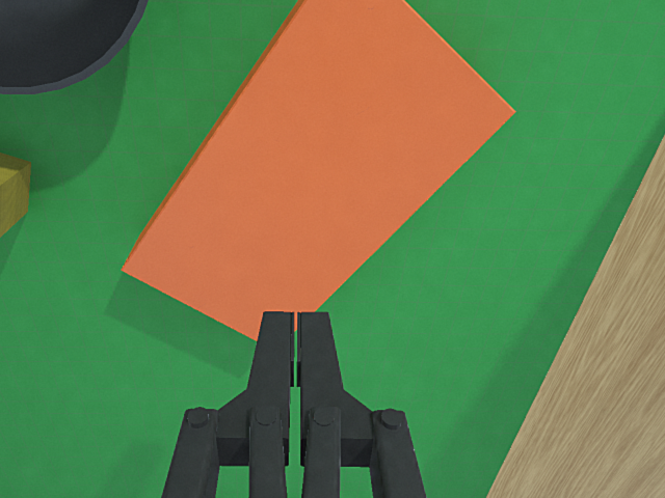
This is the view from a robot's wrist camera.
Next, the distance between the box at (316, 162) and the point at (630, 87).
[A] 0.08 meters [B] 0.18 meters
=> B
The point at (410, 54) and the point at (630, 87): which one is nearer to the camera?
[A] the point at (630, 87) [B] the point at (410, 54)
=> B
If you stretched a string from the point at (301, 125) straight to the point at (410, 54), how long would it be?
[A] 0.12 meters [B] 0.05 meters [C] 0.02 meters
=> B
